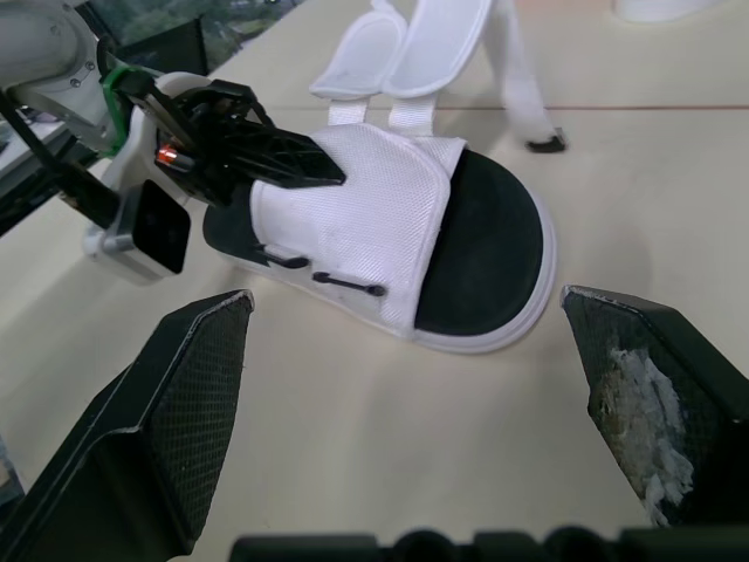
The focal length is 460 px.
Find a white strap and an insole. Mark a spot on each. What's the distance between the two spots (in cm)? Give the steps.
White strap: pixel (412, 116), depth: about 23.1 cm
Insole: pixel (485, 268), depth: about 20.1 cm
Difference across the image: about 8.3 cm
Depth difference = 23.1 - 20.1 = 3.0 cm
Total distance = sqrt(difference across the image^2 + depth difference^2) = sqrt(8.3^2 + 3.0^2) = 8.8 cm
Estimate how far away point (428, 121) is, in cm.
22.9
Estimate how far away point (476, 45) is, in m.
0.21
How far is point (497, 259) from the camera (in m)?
0.20
